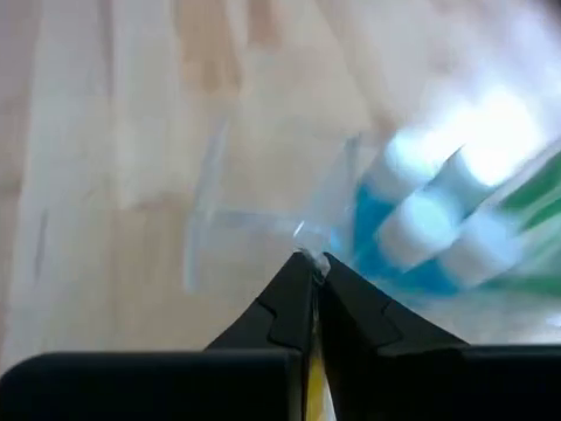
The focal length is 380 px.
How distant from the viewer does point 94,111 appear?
0.232 m

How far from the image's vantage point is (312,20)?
33.6 centimetres

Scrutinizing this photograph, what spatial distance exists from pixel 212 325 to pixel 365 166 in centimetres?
14.9

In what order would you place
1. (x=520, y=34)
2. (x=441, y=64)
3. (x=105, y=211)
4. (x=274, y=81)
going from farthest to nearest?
(x=520, y=34)
(x=441, y=64)
(x=274, y=81)
(x=105, y=211)

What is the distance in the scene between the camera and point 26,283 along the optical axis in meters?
0.176

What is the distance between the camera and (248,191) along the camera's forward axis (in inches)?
9.11

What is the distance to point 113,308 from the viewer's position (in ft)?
0.592

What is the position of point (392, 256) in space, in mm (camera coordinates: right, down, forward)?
(41, 17, 138)

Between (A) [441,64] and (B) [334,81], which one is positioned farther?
(A) [441,64]

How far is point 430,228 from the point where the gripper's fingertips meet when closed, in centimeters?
4.6

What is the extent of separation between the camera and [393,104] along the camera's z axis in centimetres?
30.7

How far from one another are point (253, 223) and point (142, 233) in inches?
2.40

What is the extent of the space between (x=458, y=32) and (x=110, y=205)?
381mm

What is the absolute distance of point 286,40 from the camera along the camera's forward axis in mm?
314

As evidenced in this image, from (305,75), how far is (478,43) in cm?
21.7

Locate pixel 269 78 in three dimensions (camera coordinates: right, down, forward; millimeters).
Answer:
(-8, -99, 285)

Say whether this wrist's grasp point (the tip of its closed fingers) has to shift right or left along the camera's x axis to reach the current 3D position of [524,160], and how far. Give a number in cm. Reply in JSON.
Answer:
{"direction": "right", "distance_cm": 19.2}

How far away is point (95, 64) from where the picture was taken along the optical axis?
0.251 m

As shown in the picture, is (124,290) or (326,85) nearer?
(124,290)

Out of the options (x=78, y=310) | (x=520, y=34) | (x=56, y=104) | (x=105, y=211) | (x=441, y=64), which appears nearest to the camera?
(x=78, y=310)

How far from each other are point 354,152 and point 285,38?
122 millimetres

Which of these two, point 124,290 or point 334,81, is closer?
point 124,290

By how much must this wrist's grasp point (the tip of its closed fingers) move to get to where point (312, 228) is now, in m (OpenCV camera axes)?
(0.008, -0.007, 0.121)

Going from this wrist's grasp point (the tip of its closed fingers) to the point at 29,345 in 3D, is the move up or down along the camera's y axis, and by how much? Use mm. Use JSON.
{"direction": "down", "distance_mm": 41}

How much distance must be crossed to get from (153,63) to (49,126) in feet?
0.275

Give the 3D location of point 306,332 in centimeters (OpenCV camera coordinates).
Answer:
(0.4, 2.1, 6.4)

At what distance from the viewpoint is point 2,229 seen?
18.6 centimetres
